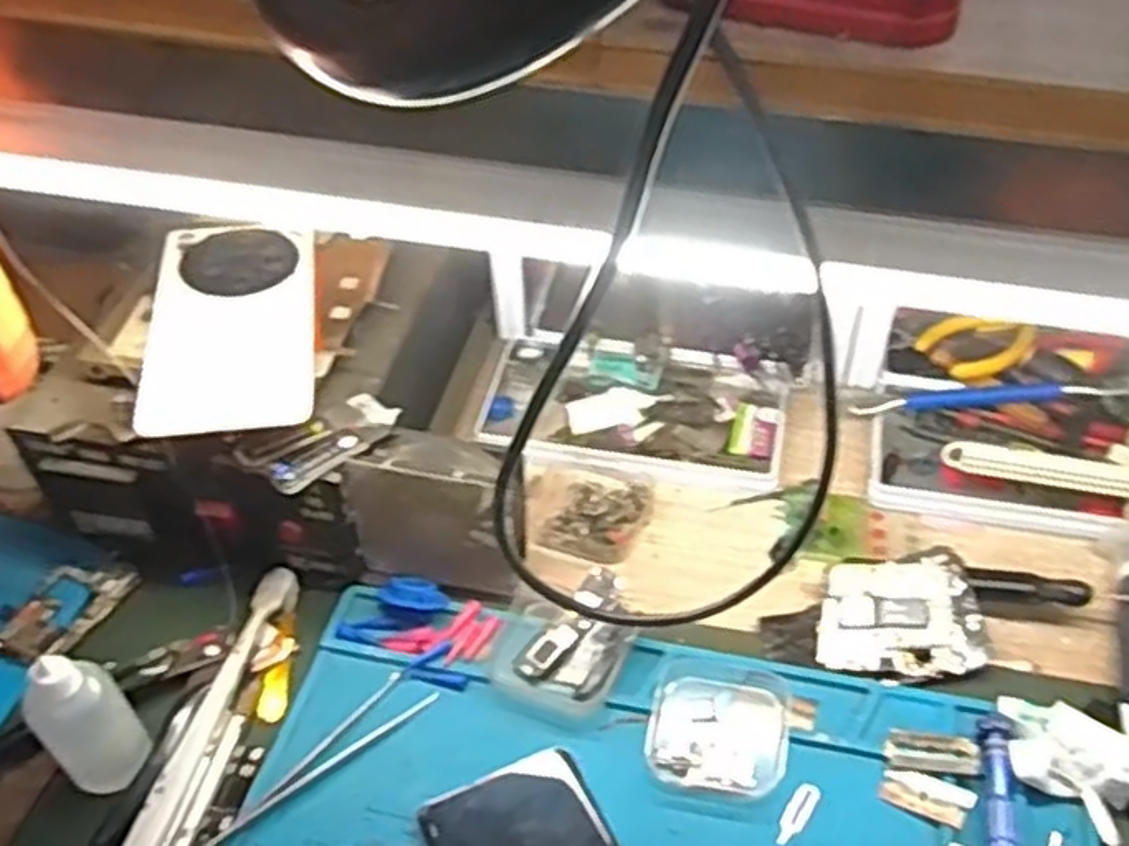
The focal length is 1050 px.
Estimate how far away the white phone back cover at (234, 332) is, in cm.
51.5
